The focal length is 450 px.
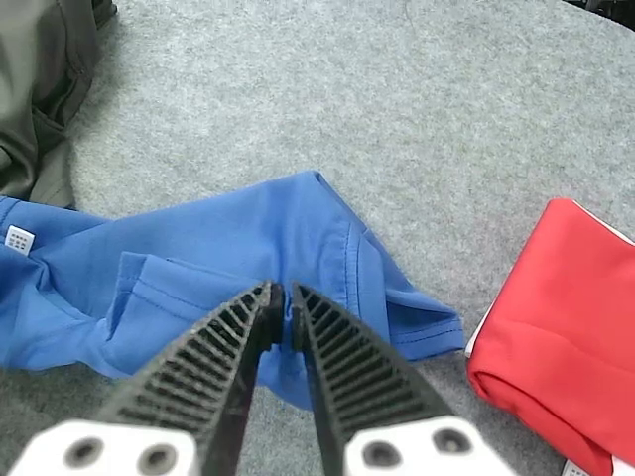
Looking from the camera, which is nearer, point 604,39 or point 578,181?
point 578,181

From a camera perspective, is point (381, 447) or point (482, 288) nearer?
point (381, 447)

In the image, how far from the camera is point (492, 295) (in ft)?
1.01

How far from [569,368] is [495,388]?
0.156 feet

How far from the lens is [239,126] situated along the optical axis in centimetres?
33.6

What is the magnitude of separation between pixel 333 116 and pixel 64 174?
194mm

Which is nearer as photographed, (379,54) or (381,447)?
(381,447)

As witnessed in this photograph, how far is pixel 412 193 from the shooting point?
12.92 inches

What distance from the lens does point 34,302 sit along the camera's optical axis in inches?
10.36

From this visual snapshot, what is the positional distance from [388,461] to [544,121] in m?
0.35

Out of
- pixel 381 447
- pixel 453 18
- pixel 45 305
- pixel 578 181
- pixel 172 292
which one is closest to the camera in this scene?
pixel 381 447

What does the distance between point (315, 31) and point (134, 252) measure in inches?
8.98

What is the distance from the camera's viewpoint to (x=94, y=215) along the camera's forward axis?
0.997ft

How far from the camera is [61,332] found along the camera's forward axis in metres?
0.25

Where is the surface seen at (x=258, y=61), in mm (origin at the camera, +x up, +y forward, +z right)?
(134, 356, -43)

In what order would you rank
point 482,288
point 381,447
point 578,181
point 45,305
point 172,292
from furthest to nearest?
point 578,181 → point 482,288 → point 45,305 → point 172,292 → point 381,447

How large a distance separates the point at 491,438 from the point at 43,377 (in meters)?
0.27

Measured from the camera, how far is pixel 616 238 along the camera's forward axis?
0.993 ft

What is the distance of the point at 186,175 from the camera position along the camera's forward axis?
0.32 meters

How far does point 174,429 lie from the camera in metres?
0.08

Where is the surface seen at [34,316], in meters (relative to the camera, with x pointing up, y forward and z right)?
(-0.048, 0.256, -0.158)

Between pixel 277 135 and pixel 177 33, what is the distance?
12.0 cm

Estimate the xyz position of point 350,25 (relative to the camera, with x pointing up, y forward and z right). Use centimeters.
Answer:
(17.2, 37.6, 3.1)
